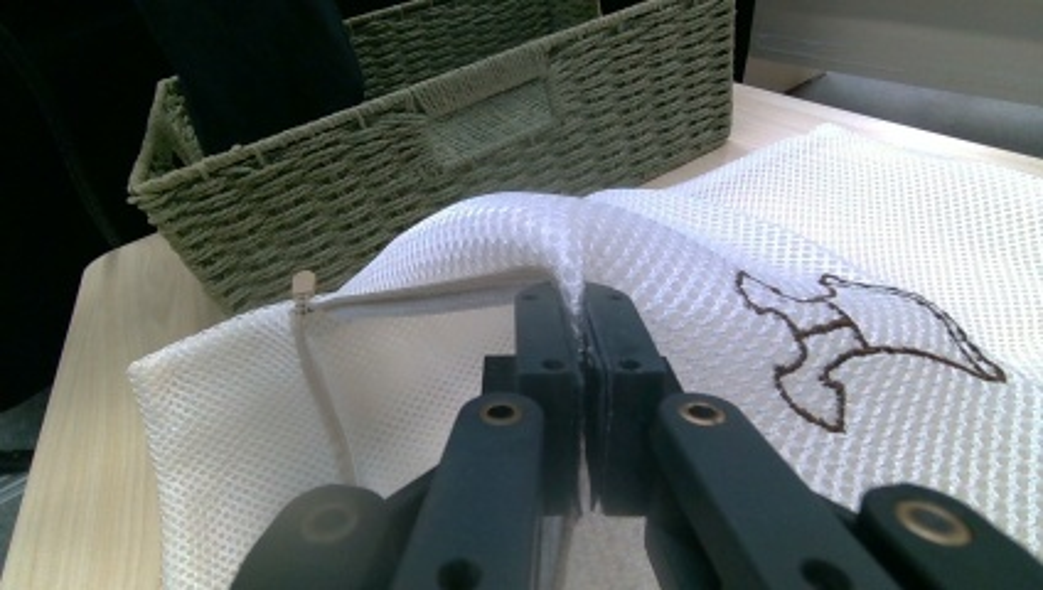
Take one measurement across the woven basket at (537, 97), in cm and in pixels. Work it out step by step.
Actual size ≈ 37.6 cm
Edge pixels: (149, 216), (732, 27)
Apparent size = √((732 - 149)² + (216 - 27)²) = 613 px
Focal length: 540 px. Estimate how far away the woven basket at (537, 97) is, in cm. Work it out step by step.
Depth = focal length × actual size / apparent size = 540 × 37.6 / 613 = 33.1 cm
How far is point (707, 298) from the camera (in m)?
0.172
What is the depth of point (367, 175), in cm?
30.5
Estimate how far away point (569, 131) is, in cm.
34.7
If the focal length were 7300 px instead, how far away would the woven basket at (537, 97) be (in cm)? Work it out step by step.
Depth = focal length × actual size / apparent size = 7300 × 37.6 / 613 = 447.8 cm
